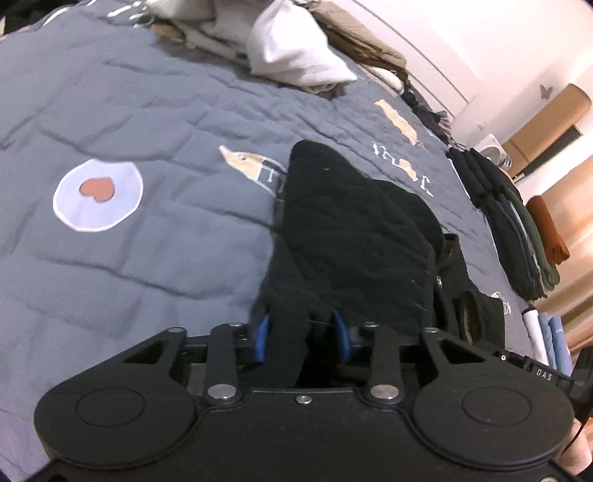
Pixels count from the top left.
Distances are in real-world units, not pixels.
Report the point-to-point distance between the point at column 157, row 248 and the point at column 257, row 66.
12.6 inches
Report the point-to-point distance between the point at column 343, row 260 and the point at column 328, row 271.
0.5 inches
Report the point-to-point distance between the point at column 352, row 304 and the point at column 282, row 51.
14.3 inches
Compute the depth of the point at column 328, row 271 in camera coordinates.
7.0 inches
Who is nearer to the camera, the point at column 157, row 248 or the point at column 282, row 51?
the point at column 157, row 248
